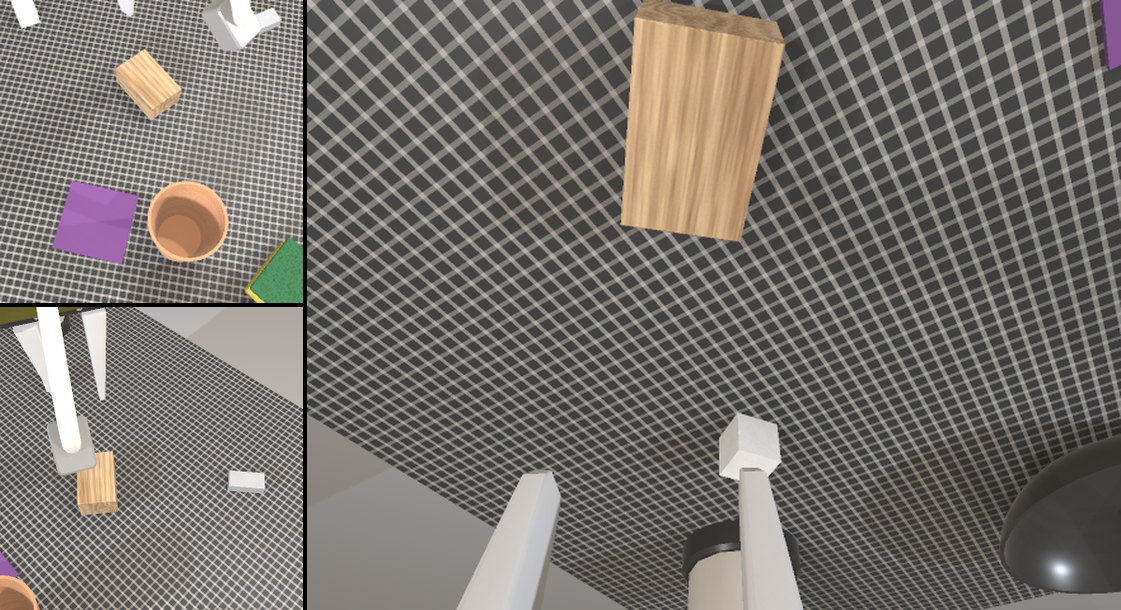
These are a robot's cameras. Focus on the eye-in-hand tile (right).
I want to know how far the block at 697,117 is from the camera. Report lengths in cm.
18.4
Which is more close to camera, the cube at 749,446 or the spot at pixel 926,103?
spot at pixel 926,103
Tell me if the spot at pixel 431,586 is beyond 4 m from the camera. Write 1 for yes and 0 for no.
0
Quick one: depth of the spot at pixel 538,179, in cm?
23.3
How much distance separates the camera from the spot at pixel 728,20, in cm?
18.3
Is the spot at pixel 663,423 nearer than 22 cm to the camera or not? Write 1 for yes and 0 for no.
0
